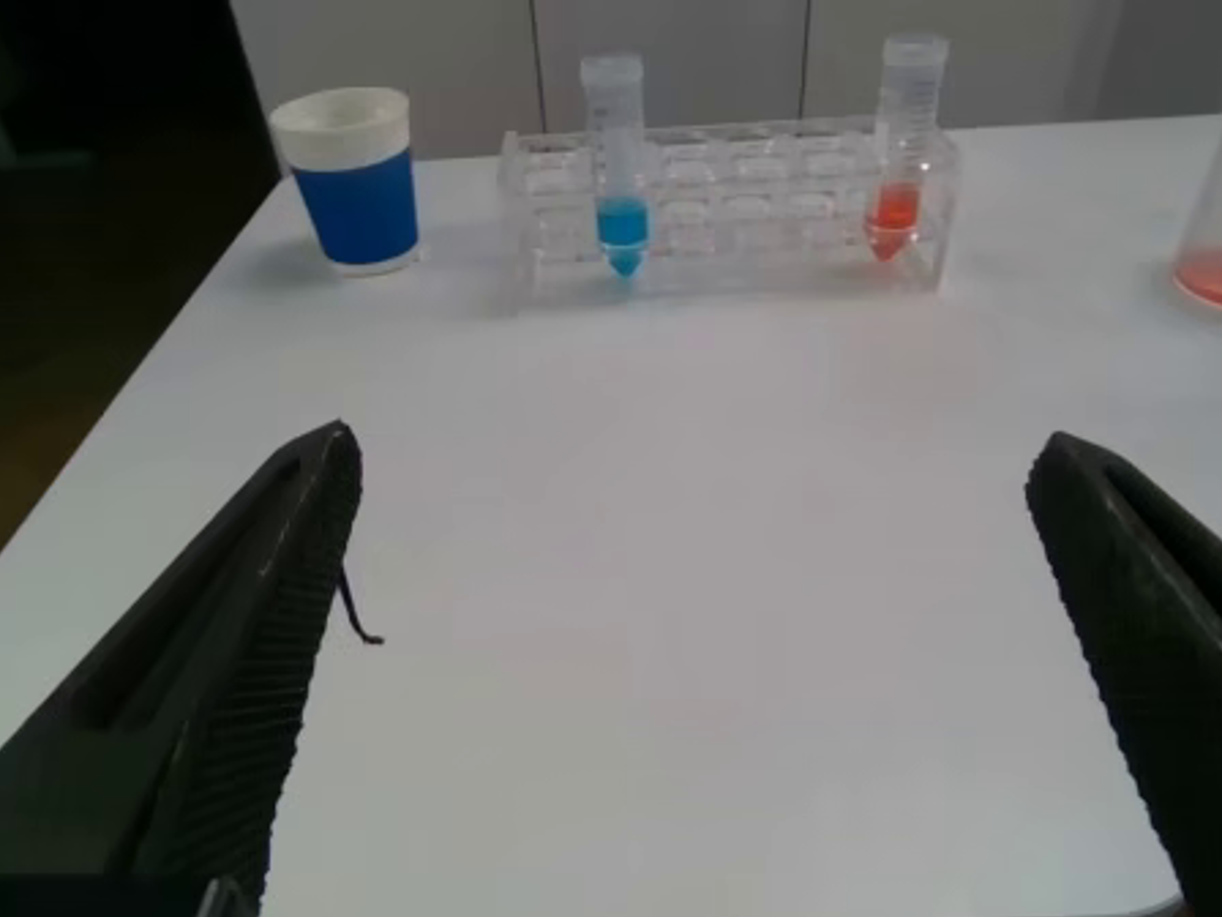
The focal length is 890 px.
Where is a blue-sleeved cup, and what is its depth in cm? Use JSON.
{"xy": [358, 124], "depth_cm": 47.1}
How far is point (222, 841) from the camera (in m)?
0.07
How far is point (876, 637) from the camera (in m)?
0.31
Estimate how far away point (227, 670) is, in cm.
7.7
